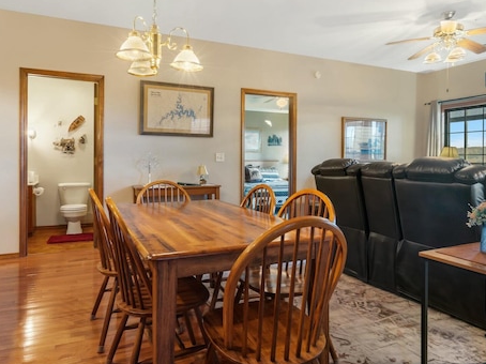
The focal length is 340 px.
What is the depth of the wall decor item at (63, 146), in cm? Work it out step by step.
Endpoints: (53, 145), (76, 145)
True size ≈ 36.9 cm
Size in the image = 76 - 53 = 23 px
Depth = focal length · true size / size in the image = 340 · 36.9 / 23 = 545.5 cm
